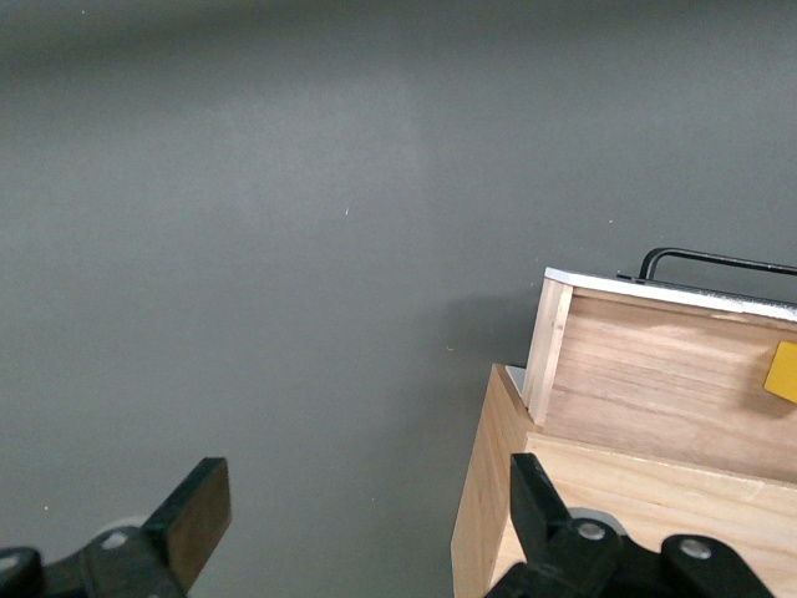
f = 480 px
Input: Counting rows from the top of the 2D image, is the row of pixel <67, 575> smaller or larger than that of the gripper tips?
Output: larger
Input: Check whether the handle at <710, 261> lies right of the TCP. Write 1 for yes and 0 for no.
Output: 1
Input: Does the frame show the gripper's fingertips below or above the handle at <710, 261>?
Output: below
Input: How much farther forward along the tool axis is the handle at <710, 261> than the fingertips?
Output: 26.4 cm
